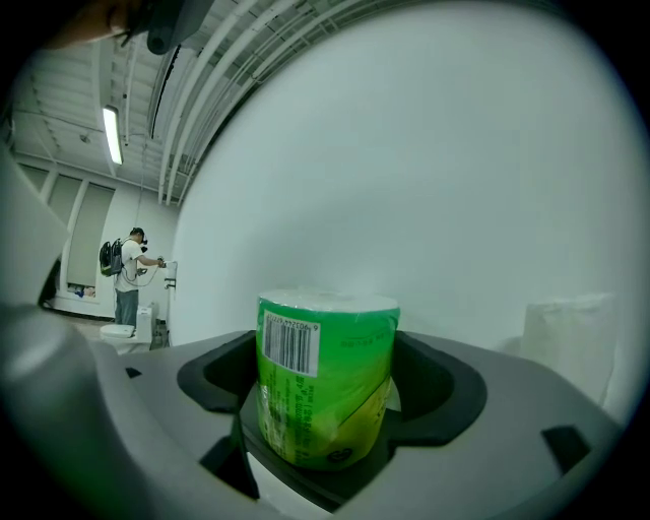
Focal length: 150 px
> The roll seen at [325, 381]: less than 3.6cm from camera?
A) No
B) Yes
A
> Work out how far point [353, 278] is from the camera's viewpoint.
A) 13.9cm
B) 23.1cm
A
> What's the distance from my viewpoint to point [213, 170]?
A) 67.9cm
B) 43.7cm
A
